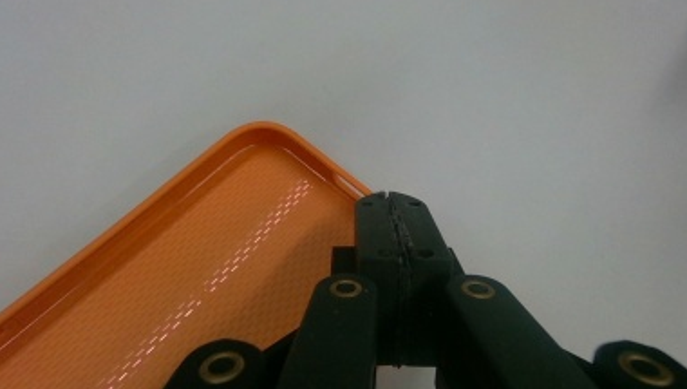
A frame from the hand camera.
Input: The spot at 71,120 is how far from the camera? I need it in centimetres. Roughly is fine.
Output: 13 centimetres.
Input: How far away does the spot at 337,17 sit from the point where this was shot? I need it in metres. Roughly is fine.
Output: 0.16 metres.
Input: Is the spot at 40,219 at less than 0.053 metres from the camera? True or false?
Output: False.
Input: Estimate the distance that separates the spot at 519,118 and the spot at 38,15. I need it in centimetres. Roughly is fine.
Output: 18 centimetres.
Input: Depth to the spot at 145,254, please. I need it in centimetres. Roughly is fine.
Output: 11 centimetres.
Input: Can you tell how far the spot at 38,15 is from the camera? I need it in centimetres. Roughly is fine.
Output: 15 centimetres.
